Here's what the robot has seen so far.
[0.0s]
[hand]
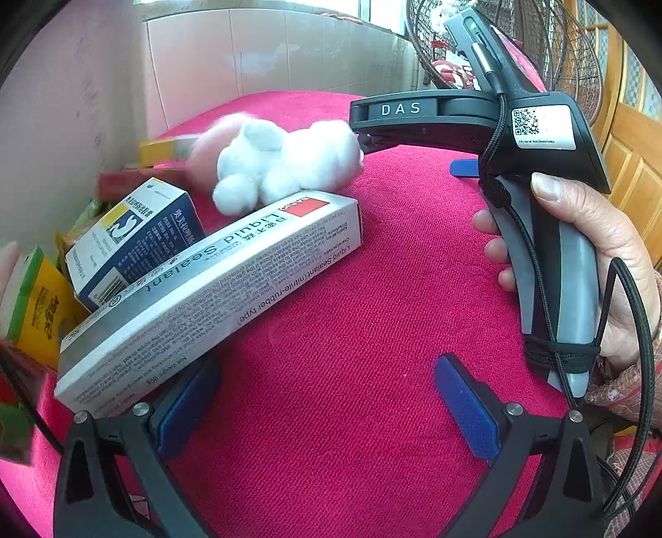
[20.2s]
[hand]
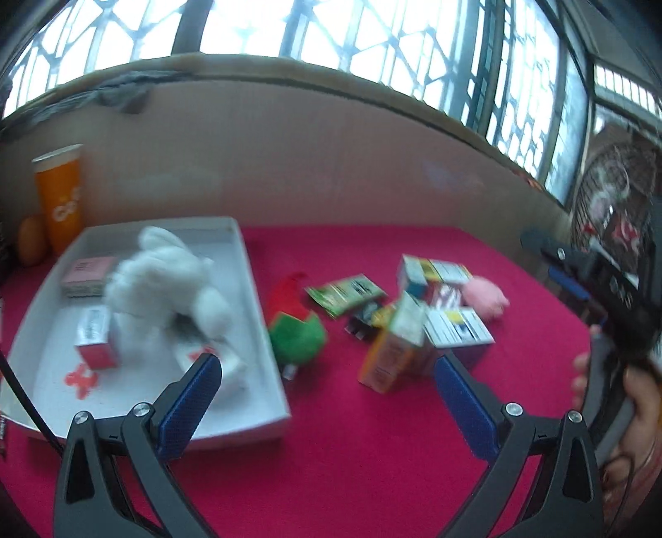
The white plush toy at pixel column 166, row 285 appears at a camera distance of 0.154 metres.
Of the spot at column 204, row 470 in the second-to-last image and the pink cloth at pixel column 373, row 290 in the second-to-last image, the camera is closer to the spot at column 204, row 470 in the second-to-last image.
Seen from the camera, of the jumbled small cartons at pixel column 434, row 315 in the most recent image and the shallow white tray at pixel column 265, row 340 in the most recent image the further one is the jumbled small cartons.
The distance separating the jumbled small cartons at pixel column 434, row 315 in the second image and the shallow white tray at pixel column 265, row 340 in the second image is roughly 0.157 metres.
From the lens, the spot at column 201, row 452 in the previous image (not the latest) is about 0.087 metres away.
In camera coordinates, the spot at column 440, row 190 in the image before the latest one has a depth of 0.205 metres.
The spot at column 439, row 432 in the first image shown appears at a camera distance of 0.092 metres.
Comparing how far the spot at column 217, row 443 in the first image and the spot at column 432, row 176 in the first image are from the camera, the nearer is the spot at column 217, row 443 in the first image.
